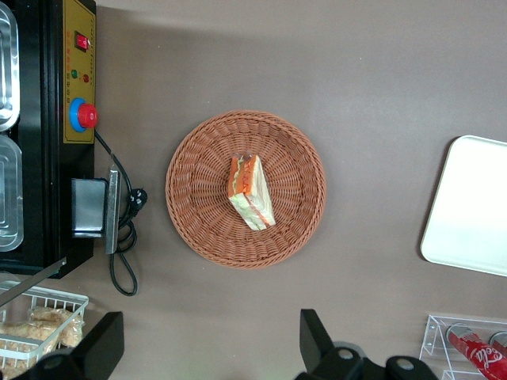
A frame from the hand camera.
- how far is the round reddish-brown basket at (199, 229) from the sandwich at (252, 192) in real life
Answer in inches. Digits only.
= 6.7
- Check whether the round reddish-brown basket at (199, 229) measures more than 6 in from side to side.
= Yes.
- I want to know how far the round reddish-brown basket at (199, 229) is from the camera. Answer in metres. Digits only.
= 0.599
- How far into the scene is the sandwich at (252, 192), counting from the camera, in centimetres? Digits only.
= 48.4
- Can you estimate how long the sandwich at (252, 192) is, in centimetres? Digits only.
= 14.2
